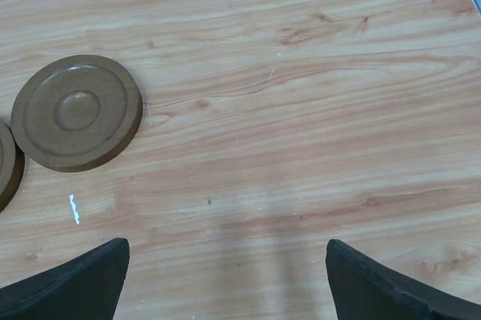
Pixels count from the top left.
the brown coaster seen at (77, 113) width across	4.3 inches
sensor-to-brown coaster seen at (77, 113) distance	11.1 inches
